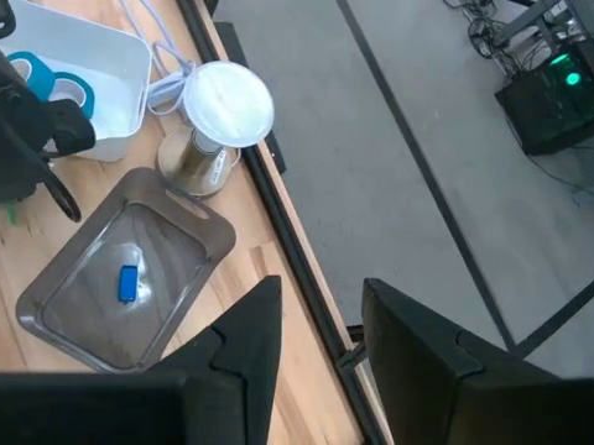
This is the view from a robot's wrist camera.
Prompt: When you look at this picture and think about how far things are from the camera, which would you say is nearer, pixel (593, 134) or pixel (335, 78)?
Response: Pixel (335, 78), it seems.

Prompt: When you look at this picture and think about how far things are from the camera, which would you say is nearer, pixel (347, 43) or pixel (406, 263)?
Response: Pixel (406, 263), it seems.

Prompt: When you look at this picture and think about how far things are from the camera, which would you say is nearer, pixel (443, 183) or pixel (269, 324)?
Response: Pixel (269, 324), it seems.

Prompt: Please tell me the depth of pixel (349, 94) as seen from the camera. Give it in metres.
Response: Roughly 2.06 m.

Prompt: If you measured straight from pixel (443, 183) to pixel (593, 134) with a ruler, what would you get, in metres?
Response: Somewhere around 1.08 m.

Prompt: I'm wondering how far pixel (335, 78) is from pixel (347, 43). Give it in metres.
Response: My estimate is 0.28 m.

